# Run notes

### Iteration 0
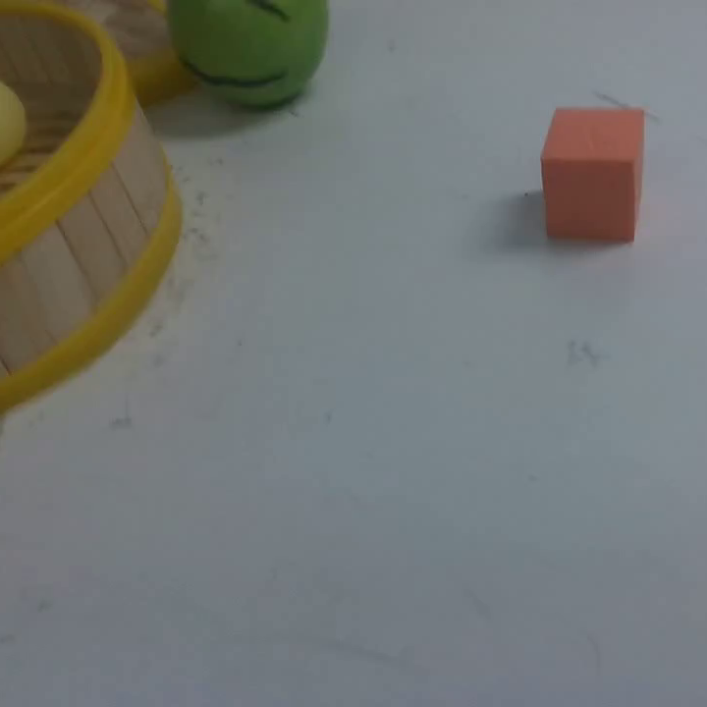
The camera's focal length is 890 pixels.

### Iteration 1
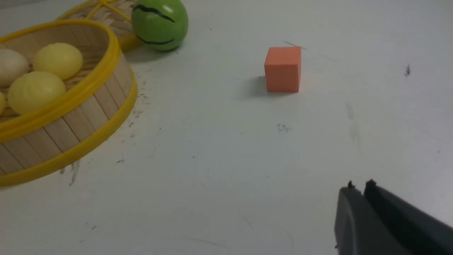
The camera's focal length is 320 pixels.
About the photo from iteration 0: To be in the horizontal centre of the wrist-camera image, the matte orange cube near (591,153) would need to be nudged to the left.
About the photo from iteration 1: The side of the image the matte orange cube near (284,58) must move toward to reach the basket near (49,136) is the left.
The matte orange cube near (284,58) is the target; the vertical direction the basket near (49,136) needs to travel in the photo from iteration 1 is up.
